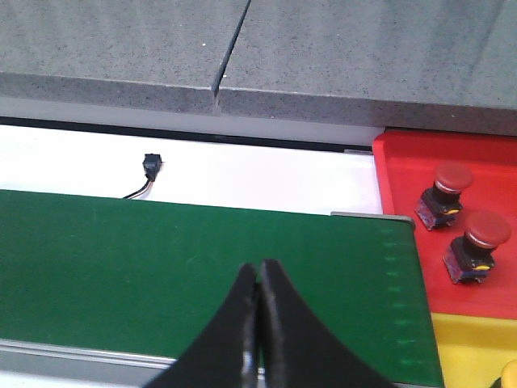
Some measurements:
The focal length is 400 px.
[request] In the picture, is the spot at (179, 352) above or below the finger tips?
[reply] below
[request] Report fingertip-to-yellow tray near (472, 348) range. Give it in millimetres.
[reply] 332 mm
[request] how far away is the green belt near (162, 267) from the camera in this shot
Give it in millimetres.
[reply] 345 mm
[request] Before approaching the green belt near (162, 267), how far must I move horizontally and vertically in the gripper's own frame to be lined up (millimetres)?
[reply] 85 mm to the left / 117 mm down
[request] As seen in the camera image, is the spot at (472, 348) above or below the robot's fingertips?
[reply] below
